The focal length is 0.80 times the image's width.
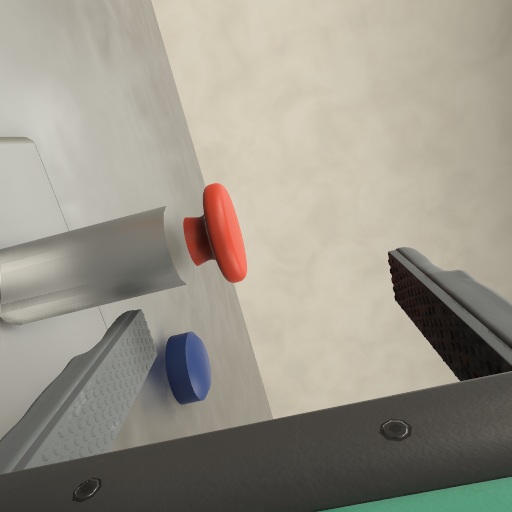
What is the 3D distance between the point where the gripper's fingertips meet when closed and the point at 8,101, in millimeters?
195

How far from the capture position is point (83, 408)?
0.12m

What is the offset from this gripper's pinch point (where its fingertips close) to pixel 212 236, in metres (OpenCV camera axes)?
(-0.022, -0.029, -0.025)

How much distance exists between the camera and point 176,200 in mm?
572

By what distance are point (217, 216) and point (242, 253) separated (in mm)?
29

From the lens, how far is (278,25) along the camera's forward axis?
2.89 m

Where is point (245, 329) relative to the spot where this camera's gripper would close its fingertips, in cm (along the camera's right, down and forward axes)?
(-2.8, 13.6, 70.3)

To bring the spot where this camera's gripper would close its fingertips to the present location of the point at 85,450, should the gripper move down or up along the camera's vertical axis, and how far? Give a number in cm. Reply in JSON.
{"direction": "down", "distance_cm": 3.4}

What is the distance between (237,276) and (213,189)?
37 millimetres

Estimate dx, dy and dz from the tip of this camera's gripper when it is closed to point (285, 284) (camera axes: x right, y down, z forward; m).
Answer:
(0.238, 0.214, 3.233)

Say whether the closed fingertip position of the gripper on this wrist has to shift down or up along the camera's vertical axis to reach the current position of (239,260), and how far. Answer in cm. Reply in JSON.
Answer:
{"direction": "up", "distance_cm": 2.0}

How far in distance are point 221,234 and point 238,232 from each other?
0.03m

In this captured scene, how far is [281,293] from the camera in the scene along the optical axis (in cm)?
344.0

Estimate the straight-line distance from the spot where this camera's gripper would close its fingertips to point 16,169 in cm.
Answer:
14.8

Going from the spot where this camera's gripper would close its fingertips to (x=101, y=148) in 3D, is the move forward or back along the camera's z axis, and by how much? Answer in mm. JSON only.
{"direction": "forward", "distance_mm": 174}

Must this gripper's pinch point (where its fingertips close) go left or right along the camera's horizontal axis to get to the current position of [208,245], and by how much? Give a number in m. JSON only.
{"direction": "left", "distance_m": 0.025}

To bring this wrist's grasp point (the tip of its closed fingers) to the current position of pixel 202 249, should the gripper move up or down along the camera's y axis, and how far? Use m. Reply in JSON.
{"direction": "up", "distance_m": 0.025}

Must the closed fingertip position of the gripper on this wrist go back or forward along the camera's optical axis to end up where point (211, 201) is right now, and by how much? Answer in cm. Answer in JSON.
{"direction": "back", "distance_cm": 2.2}

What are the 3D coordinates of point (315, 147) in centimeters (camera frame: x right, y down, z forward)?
(44.8, -81.6, 311.2)

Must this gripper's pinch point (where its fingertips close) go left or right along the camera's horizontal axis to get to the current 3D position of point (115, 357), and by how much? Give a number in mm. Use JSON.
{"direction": "left", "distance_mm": 57}
